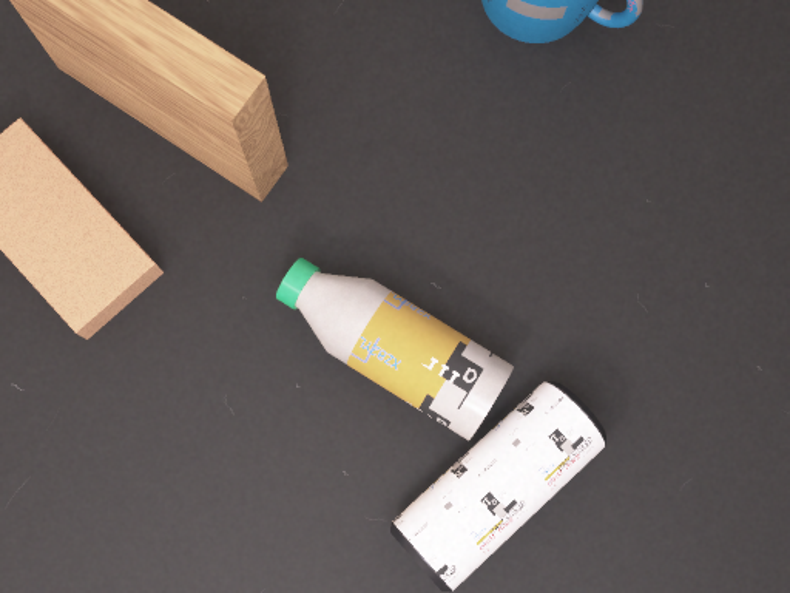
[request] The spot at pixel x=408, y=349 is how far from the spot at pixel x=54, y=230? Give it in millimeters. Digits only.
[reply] 235
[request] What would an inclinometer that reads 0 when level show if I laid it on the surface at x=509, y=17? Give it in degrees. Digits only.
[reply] 85
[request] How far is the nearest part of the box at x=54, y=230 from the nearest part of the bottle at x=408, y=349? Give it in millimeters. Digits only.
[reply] 79
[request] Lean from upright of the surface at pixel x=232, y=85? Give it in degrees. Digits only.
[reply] 90
